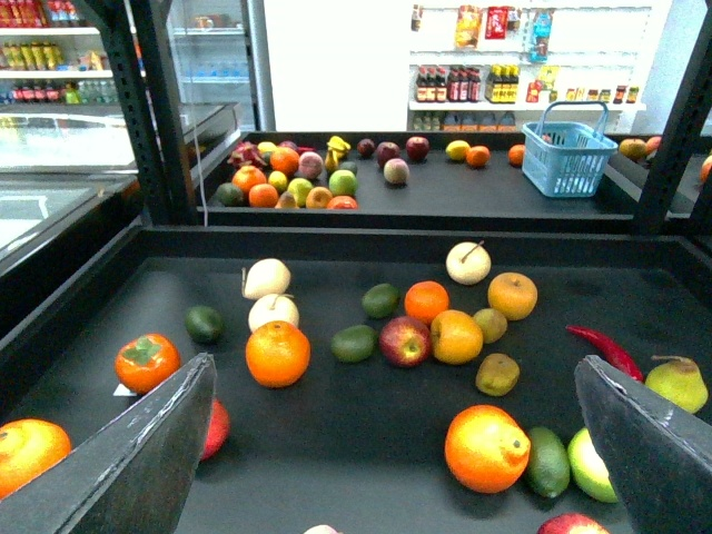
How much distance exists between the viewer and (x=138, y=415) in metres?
0.079

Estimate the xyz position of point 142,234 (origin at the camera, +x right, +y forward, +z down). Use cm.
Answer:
(-48.9, 100.9, -8.8)

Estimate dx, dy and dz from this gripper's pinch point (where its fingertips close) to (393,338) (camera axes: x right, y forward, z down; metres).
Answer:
(0.050, 0.589, 0.081)

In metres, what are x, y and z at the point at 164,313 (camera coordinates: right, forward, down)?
(-0.369, 0.848, 0.078)

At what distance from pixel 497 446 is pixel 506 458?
16mm

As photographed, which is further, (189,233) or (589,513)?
(189,233)

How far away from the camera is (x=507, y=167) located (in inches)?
63.13

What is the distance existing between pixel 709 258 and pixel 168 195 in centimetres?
114.8

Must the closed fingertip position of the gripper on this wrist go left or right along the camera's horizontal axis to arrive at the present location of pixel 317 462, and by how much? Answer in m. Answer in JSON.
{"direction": "left", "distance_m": 0.057}

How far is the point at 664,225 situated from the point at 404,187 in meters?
0.720

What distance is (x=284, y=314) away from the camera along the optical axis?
736 millimetres

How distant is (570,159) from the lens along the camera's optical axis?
1.288m

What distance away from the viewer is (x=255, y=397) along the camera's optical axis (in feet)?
2.168

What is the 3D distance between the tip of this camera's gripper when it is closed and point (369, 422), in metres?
0.550

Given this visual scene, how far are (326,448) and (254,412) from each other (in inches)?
4.90

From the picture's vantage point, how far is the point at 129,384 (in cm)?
62.6

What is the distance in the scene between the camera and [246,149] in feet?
5.109

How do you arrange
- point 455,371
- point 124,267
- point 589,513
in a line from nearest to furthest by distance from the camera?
point 589,513
point 455,371
point 124,267

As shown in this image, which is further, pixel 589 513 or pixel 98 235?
pixel 98 235

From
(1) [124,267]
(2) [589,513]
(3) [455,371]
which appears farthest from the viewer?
(1) [124,267]

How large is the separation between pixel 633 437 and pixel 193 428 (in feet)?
0.279

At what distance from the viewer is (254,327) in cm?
73.7

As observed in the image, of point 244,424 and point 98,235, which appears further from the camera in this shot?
point 98,235

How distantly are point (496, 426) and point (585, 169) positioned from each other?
3.496 feet

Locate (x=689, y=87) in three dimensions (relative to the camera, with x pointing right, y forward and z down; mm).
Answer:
(629, 829, -350)

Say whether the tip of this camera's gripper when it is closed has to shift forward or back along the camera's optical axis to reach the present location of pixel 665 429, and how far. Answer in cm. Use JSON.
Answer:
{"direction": "back", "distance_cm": 2.6}

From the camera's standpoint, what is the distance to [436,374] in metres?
0.693
